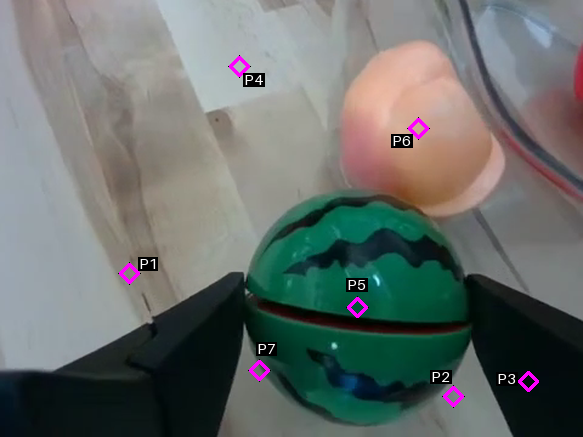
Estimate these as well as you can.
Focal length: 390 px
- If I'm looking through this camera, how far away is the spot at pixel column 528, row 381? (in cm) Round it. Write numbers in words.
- Seven centimetres
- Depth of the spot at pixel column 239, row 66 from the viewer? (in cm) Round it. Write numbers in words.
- Eighteen centimetres
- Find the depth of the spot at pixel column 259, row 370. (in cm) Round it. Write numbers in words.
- Thirteen centimetres
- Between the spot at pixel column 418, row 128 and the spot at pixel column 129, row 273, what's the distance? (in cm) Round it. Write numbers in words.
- Eleven centimetres
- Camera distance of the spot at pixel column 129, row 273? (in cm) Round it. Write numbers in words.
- Fourteen centimetres
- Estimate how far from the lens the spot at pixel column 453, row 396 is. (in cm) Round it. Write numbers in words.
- Thirteen centimetres
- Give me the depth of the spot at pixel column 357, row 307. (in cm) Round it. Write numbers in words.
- Nine centimetres
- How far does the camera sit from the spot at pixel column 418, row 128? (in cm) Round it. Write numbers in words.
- Twelve centimetres
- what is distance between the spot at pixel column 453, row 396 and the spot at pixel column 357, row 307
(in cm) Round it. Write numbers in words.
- Seven centimetres
